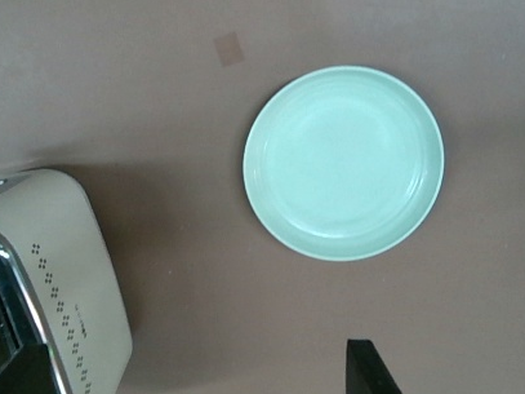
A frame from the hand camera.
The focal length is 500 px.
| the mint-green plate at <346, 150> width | 7.9 inches |
